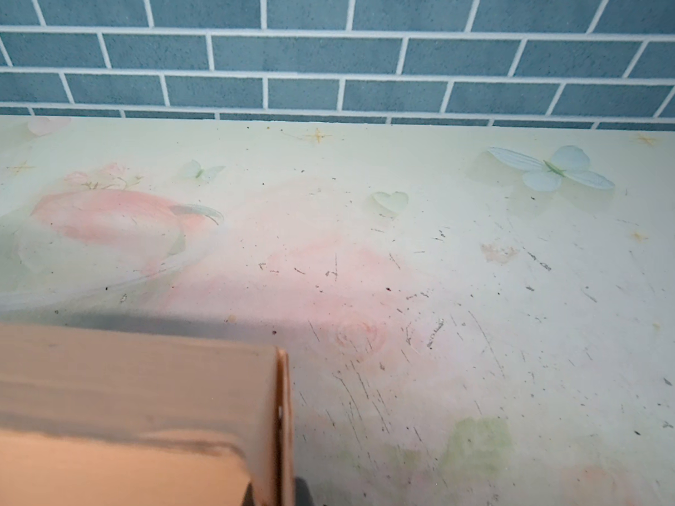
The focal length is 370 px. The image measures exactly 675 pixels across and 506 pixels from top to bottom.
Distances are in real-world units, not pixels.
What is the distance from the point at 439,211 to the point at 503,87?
213 mm

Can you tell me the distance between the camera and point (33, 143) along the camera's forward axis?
1.316ft

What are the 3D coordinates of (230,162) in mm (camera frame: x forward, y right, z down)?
(412, -121, -93)

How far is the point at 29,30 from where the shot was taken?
40.4 centimetres

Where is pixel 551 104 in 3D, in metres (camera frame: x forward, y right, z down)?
(0.526, 0.251, -0.165)

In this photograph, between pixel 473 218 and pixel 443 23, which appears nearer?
pixel 473 218

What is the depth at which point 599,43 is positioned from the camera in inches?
19.27

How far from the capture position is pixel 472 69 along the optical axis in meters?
0.492

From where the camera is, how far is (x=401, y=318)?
11.31 inches

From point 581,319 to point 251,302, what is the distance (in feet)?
0.794

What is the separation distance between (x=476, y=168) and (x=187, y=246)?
0.318 m

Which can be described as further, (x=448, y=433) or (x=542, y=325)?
(x=542, y=325)

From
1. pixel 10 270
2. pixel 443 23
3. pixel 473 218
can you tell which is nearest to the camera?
pixel 10 270

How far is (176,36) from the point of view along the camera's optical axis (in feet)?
1.409

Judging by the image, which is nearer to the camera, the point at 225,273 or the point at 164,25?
the point at 225,273

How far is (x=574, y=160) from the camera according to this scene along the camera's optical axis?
1.579 ft

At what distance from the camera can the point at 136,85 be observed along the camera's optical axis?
45.5 centimetres

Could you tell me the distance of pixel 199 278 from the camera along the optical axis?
0.944ft

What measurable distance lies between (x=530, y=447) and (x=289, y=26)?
43.3cm

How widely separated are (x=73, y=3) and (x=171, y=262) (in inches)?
12.96

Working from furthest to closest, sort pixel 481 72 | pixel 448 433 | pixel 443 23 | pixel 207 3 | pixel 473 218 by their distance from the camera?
1. pixel 481 72
2. pixel 443 23
3. pixel 207 3
4. pixel 473 218
5. pixel 448 433

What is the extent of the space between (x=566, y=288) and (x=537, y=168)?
6.82 inches

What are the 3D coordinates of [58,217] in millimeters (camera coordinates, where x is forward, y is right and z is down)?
(318, -265, -33)
